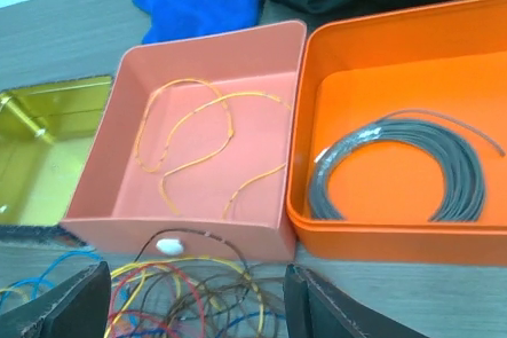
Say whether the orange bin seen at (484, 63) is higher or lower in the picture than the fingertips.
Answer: The orange bin seen at (484, 63) is higher in the picture.
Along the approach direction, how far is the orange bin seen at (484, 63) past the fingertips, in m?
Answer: Close to 0.247 metres.
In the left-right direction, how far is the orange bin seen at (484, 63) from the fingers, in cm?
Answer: From here, 22.5 centimetres to the right.
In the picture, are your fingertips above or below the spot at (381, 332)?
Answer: In the picture, the fingertips are above the spot at (381, 332).
